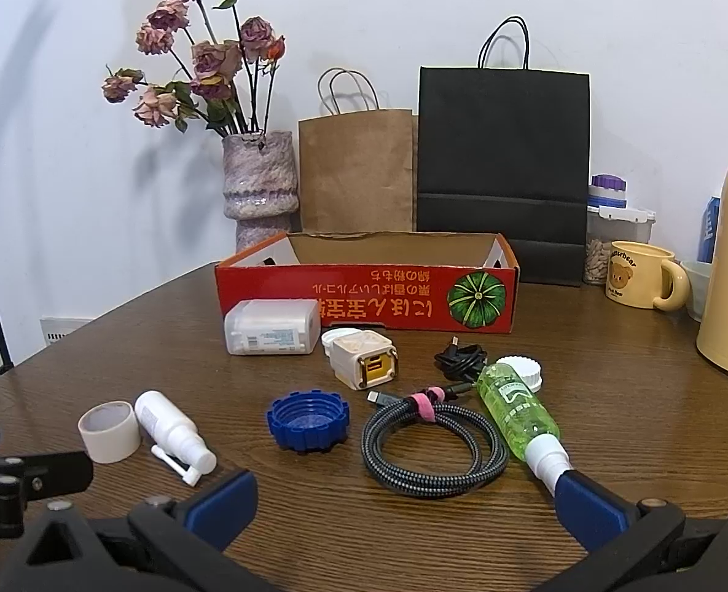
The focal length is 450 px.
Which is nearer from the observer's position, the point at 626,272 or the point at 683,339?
the point at 683,339

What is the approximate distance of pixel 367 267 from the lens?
1.518 feet

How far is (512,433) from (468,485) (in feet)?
0.16

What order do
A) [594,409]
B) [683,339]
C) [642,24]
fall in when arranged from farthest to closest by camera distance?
1. [642,24]
2. [683,339]
3. [594,409]

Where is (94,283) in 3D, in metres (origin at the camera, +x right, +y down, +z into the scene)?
(-0.727, -0.059, 1.080)

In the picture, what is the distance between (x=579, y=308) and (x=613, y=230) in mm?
165

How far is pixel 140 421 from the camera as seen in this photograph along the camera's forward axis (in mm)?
292

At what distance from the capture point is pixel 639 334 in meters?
0.45

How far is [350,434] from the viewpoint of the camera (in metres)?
0.30

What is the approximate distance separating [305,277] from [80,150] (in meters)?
0.92

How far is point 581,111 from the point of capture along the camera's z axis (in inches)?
22.30

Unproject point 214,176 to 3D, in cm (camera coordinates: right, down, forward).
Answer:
(-30.9, -25.2, 89.1)

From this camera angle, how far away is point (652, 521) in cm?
6.6

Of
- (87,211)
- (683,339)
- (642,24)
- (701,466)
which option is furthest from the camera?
(87,211)

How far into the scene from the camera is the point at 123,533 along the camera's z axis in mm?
73

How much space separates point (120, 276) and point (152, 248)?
147 millimetres

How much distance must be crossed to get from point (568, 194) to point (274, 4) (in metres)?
0.65

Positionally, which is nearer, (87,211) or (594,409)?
(594,409)

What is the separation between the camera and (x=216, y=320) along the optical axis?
0.54m

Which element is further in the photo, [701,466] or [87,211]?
[87,211]

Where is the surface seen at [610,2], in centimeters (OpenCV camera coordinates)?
(39.8, -53.1, 58.5)

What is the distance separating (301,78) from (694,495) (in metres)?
0.84

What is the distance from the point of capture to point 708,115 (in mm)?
587
